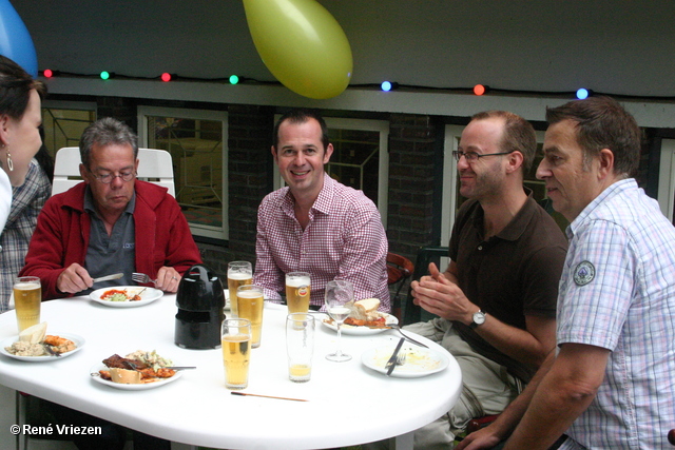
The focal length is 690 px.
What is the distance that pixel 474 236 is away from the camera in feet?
8.49

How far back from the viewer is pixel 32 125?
2.14m

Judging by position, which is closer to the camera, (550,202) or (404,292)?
(550,202)

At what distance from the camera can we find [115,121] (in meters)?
2.92

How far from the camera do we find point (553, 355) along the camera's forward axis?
207 centimetres

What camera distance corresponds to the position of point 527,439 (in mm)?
1776

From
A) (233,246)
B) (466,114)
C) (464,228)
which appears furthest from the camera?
(233,246)

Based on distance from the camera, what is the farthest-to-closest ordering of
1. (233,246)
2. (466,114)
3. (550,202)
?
1. (233,246)
2. (466,114)
3. (550,202)

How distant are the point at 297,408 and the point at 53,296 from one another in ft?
4.81

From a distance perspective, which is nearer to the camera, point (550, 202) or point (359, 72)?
point (550, 202)

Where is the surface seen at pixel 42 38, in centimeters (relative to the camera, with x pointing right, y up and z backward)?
(-258, 163, -601)

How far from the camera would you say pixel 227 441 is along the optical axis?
1560mm

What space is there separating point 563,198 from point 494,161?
64 centimetres

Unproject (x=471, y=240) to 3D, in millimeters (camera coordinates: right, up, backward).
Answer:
(507, -60, -2590)

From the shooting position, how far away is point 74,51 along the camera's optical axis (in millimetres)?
5867

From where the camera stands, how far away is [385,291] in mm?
3023

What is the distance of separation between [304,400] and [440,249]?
1542 millimetres

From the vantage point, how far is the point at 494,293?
2404 mm

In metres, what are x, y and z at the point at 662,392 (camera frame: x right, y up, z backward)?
(0.77, -0.40, -1.63)

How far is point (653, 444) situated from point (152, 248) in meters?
2.07

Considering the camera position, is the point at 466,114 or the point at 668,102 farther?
the point at 466,114

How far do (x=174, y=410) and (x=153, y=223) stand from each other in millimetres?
1435

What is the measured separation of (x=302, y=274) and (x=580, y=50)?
2.32m
